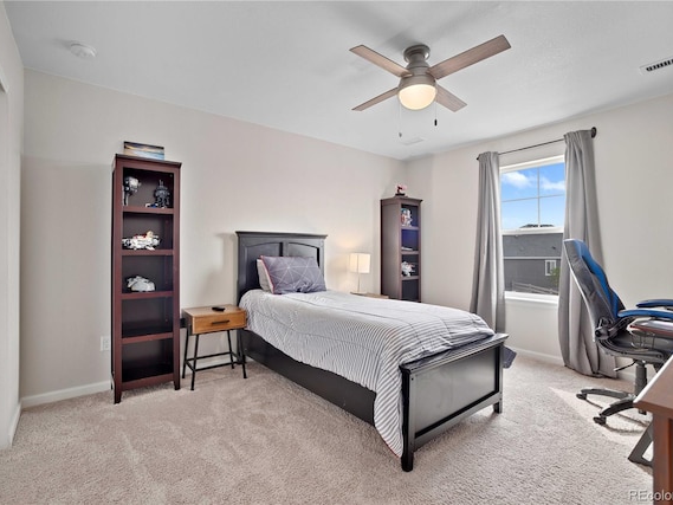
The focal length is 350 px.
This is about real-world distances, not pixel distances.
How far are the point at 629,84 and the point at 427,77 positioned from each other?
6.66ft

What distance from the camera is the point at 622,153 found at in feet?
11.3

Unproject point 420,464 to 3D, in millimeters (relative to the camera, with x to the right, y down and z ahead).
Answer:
(465, 1179, 1959)

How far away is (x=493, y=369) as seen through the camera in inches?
101

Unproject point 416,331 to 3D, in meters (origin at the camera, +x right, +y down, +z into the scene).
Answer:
(0.48, 0.47, 2.11)

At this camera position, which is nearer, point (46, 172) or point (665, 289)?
point (46, 172)

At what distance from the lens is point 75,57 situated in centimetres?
250

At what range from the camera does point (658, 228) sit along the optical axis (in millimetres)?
3245

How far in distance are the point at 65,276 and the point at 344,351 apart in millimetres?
2352

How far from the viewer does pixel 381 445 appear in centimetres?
214

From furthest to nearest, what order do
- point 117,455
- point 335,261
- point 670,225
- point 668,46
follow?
point 335,261 > point 670,225 > point 668,46 > point 117,455

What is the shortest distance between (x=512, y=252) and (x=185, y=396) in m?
3.95

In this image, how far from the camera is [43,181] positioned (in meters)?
2.67

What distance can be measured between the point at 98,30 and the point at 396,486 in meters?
3.24

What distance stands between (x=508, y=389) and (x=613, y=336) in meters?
0.92

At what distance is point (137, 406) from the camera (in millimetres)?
2614

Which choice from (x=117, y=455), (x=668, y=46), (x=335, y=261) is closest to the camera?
(x=117, y=455)

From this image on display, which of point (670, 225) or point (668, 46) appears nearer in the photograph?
point (668, 46)

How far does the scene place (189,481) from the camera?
177 cm

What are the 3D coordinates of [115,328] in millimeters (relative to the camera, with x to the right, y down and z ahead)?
(-1721, 588, 2660)

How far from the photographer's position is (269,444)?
2131 mm

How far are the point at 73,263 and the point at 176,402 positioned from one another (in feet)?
4.66
